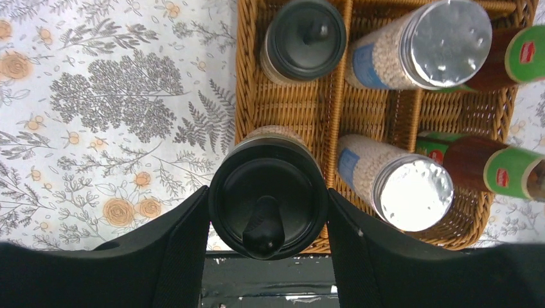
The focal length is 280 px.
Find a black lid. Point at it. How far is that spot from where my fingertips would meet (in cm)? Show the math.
Where the fingertips would meet: at (269, 191), depth ≈ 14.9 cm
Black lid: at (307, 30), depth ≈ 20.7 cm
Forward = object depth − fingertip depth = 20.7 − 14.9 = 5.8 cm
Right of the fingertips ≈ 2.8 cm
Down from the fingertips ≈ -11.4 cm
Distance = √(forward² + right² + down²) = √(5.8² + 2.8² + (-11.4)²) = 13.1 cm
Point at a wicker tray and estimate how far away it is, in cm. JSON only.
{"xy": [459, 115], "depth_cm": 34.9}
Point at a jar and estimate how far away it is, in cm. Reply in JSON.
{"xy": [425, 52], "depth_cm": 18.2}
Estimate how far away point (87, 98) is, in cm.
32.4
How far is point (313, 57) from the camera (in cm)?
21.6
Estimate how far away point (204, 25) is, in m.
0.32
